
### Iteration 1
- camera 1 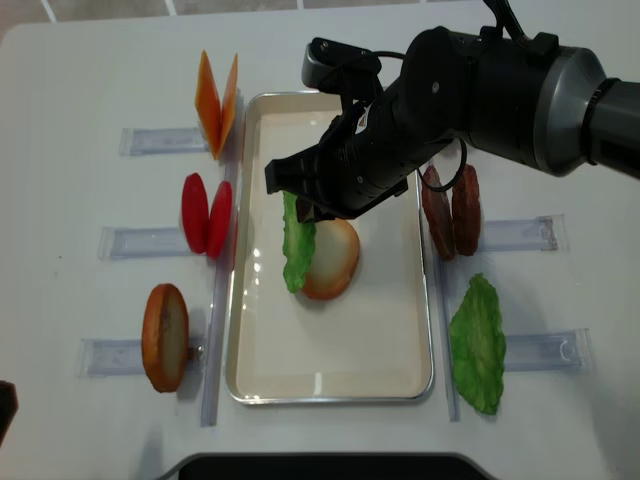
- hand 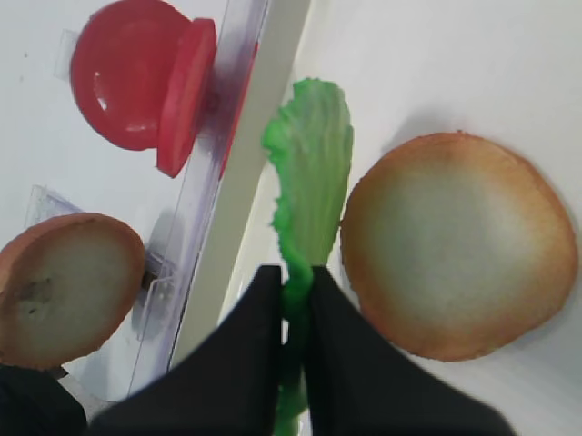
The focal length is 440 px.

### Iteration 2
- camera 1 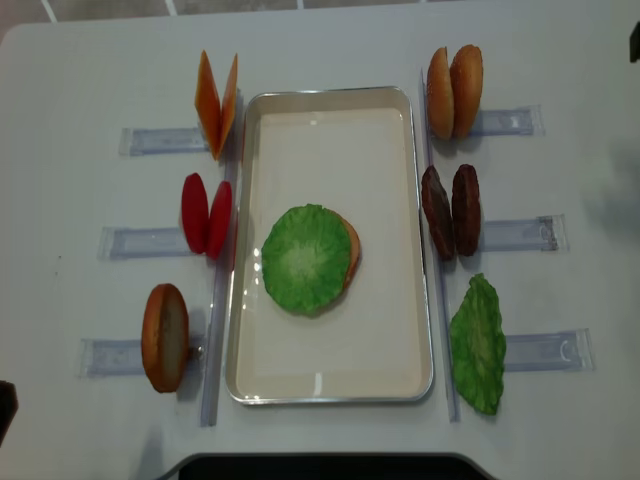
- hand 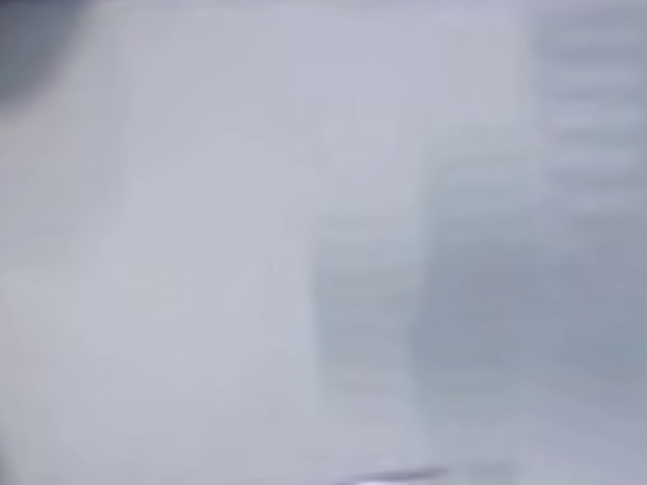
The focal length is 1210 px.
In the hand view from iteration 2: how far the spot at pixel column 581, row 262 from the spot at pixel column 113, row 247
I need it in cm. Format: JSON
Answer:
{"value_cm": 10.5}
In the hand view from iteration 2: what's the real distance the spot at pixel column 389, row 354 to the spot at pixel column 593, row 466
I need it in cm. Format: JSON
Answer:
{"value_cm": 5.5}
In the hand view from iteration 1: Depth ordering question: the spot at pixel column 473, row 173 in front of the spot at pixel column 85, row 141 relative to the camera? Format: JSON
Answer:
{"value": true}
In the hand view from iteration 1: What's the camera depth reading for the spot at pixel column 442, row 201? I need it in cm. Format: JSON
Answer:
{"value_cm": 18.6}
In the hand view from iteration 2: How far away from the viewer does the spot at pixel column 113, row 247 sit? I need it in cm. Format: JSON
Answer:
{"value_cm": 28.0}
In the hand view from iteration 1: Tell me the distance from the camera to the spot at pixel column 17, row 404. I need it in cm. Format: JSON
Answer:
{"value_cm": 36.1}
